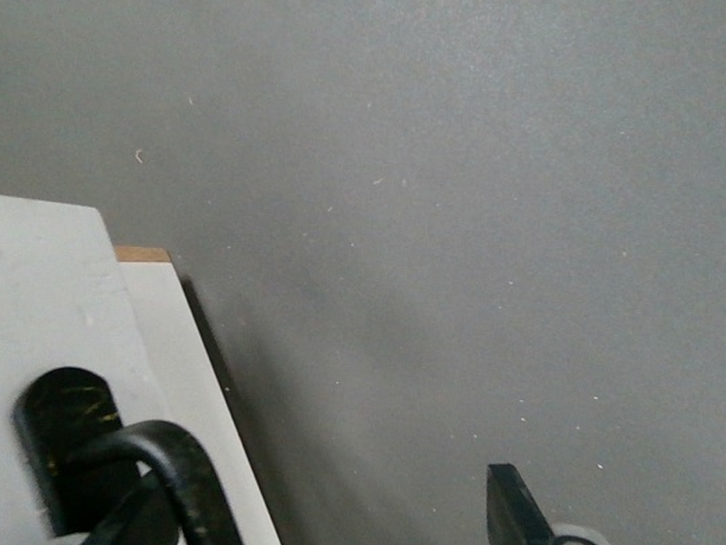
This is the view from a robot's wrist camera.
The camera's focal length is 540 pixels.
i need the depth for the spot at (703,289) 23.0 centimetres
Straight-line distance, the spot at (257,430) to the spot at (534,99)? 22.1 centimetres
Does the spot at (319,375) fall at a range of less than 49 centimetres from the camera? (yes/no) Yes
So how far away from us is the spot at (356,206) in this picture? 27.9 centimetres
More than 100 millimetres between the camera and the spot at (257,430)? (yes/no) Yes
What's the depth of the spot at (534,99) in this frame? 25.1 centimetres
